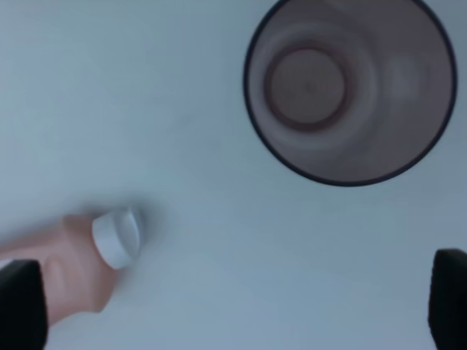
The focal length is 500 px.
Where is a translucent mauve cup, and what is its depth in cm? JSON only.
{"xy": [350, 78], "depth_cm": 26.4}
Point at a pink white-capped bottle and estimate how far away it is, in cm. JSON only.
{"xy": [63, 263], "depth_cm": 24.5}
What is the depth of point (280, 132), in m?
0.264
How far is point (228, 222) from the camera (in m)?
0.269
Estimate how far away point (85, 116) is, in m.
0.262
